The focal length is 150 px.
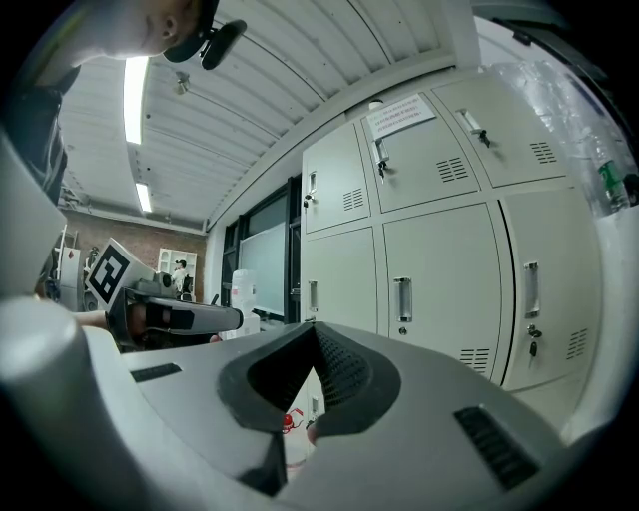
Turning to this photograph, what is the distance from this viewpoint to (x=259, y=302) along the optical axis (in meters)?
2.206

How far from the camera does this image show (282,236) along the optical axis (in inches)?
80.86

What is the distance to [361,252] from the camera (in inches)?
16.42

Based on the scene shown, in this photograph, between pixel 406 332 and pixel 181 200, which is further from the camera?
pixel 181 200

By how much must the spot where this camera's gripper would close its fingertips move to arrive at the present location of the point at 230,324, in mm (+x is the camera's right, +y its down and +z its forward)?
(-89, 30, 37)

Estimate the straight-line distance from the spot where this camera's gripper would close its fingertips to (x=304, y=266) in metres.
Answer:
0.458

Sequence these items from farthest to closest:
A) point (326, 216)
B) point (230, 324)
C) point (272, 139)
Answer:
point (272, 139) > point (326, 216) > point (230, 324)

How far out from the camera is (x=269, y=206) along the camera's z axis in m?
2.565

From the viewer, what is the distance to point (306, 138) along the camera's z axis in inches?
55.45

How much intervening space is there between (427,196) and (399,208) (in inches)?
3.05

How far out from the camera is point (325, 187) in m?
0.545

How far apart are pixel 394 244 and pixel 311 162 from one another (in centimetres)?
52.3

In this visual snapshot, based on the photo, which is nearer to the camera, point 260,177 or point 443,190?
point 443,190

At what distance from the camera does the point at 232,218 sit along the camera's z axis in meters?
3.233

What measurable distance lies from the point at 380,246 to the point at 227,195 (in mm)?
3359

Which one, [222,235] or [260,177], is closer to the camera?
[260,177]

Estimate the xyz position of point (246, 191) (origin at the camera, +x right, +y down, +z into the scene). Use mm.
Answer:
(-1199, -1003, 2314)

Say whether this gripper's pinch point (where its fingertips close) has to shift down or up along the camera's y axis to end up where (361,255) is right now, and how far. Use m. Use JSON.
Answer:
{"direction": "up", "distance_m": 0.037}

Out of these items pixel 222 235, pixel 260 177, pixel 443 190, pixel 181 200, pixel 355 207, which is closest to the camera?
pixel 443 190

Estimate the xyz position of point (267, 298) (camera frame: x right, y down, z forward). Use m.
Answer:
(-0.727, 0.709, 2.075)

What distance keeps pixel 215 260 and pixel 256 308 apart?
1983mm

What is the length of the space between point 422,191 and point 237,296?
1680mm

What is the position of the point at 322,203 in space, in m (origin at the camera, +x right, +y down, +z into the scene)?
(0.022, -0.176, 0.543)

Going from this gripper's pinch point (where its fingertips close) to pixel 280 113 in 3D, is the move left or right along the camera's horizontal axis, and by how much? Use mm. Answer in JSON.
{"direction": "left", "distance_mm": 395}

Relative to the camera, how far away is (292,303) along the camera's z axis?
5.419ft

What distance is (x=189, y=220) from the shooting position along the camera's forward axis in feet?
11.371

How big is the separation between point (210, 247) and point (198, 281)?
104.6cm
